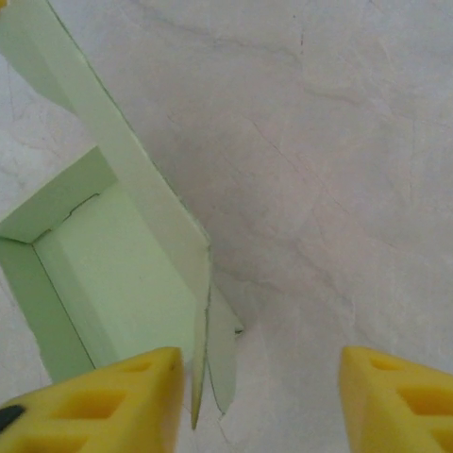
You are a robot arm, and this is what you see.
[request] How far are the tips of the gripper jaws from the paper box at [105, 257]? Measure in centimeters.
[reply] roughly 20.6 centimetres
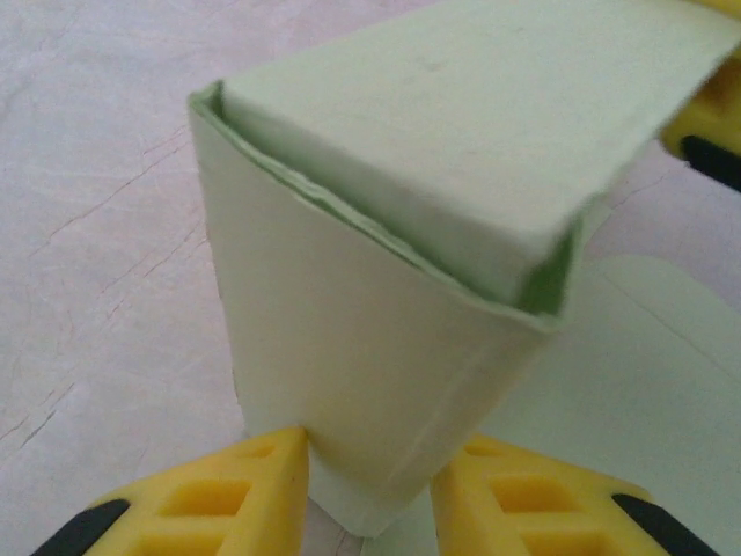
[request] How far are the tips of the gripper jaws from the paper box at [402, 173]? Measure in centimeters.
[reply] roughly 6.6 centimetres
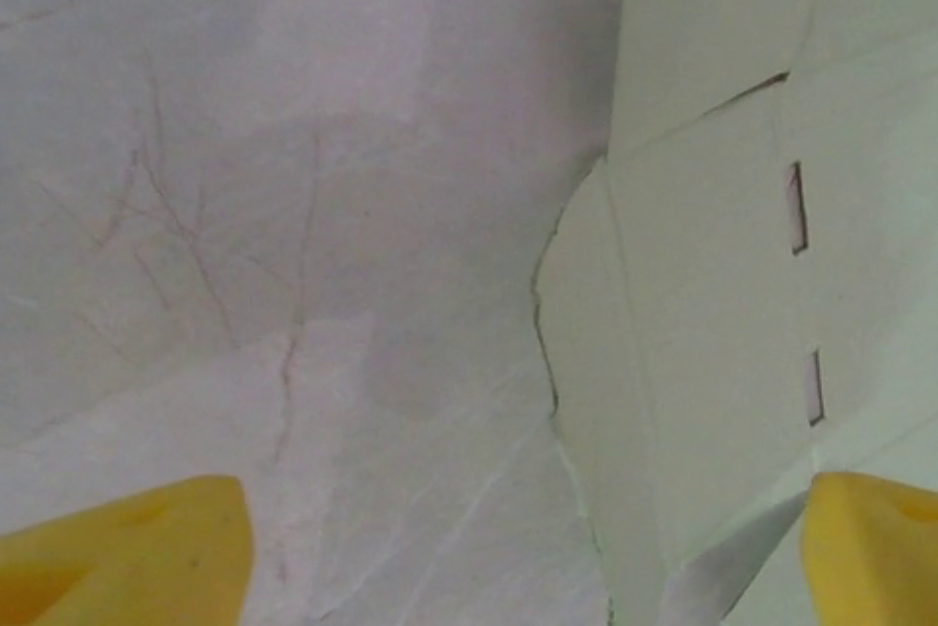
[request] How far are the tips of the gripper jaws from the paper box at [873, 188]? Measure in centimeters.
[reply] roughly 11.3 centimetres
